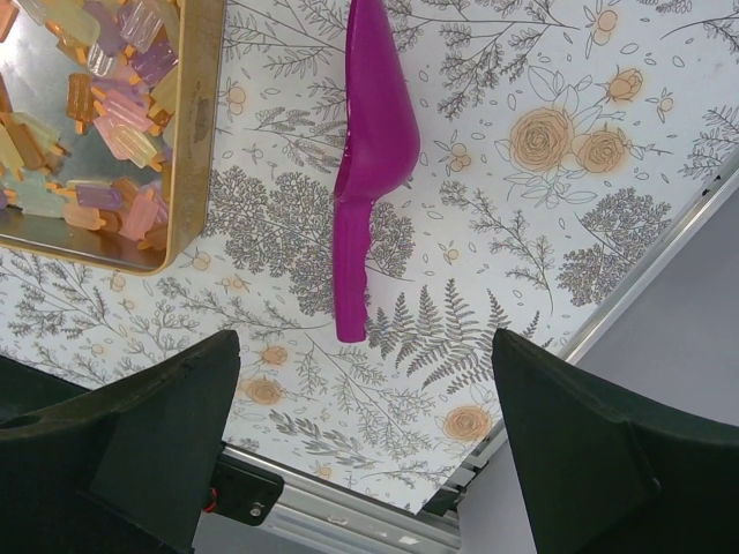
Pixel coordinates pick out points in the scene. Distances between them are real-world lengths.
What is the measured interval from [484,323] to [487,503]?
0.210 metres

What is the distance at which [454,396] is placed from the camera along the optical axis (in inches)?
14.87

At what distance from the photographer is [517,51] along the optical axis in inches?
10.38

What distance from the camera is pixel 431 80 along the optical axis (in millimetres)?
272

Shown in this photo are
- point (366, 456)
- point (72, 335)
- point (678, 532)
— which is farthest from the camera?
point (366, 456)

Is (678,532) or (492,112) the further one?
(492,112)

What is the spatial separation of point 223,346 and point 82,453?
6.4 cm

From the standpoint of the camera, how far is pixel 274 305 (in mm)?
344

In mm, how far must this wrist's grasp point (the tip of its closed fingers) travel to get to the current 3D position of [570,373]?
66

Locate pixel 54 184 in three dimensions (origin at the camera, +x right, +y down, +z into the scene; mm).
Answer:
(-207, -64, 295)

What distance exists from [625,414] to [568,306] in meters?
0.279

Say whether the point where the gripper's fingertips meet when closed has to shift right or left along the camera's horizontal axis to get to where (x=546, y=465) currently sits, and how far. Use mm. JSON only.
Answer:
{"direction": "right", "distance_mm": 42}

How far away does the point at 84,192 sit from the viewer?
0.292 metres

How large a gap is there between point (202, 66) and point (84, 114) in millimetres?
91

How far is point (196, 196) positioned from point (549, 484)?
0.256m

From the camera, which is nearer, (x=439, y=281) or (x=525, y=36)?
(x=525, y=36)

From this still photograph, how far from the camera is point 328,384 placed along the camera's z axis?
37.6 centimetres

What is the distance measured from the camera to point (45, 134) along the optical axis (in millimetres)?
281

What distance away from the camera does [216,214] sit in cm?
31.3

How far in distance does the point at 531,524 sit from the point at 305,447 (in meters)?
0.322

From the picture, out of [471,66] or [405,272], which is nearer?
[471,66]

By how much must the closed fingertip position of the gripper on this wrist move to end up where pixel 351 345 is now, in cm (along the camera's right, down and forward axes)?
(-1.3, 3.1, 20.9)

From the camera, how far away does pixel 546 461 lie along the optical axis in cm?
10.3

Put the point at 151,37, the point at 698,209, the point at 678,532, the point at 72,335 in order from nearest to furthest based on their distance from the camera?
the point at 678,532 → the point at 151,37 → the point at 698,209 → the point at 72,335

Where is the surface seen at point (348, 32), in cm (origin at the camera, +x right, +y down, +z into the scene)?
(-1.1, -12.3, 22.2)

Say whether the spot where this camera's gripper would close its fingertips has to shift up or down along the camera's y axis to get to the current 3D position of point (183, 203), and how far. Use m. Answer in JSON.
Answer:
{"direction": "up", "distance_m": 0.065}

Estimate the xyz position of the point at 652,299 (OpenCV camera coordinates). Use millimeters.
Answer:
(211, 13, 336)
